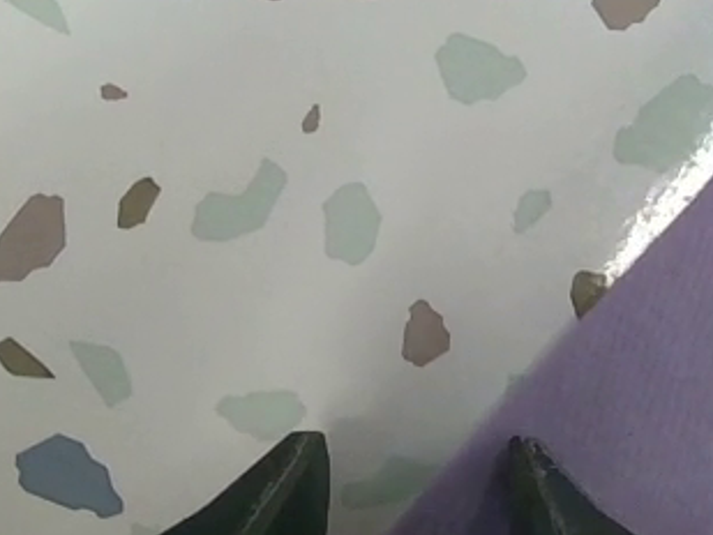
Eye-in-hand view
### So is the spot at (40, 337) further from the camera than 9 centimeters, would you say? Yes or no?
Yes

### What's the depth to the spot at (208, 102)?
Roughly 16.9 centimeters.

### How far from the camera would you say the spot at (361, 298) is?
It's 15.9 centimeters away.

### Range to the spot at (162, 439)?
Somewhere near 16.5 centimeters.

